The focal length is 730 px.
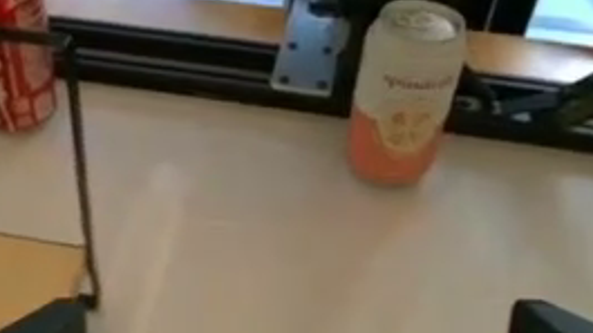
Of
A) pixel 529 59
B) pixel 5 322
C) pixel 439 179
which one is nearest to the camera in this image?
pixel 5 322

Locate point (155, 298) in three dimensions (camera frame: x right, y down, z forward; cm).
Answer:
(-8.8, 8.2, 43.9)

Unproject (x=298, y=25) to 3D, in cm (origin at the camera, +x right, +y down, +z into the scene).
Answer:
(-0.1, -12.7, 67.2)

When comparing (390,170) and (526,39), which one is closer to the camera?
(390,170)

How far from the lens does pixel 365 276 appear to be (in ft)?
1.56

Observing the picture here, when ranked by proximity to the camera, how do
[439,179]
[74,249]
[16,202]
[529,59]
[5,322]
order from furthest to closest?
[529,59] > [439,179] > [16,202] > [74,249] > [5,322]

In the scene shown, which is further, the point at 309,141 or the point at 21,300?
the point at 309,141

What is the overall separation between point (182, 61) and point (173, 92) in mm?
34

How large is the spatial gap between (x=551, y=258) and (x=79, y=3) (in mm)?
475

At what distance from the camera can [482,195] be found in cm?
54.9

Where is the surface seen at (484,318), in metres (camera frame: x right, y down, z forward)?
(0.114, 0.095, 0.459)

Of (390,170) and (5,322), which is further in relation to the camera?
(390,170)

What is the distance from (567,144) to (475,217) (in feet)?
0.41

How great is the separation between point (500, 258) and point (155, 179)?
24.5cm

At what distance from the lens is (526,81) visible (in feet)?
2.11

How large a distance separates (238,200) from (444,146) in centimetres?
17.8

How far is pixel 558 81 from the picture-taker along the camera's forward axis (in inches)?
25.67

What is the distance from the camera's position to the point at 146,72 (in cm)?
60.2

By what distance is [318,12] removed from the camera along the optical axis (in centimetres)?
69.4

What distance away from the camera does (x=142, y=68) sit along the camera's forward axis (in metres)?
0.61

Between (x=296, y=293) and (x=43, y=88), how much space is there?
0.25m

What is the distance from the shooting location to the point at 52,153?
0.53 metres

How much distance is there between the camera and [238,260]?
0.47m
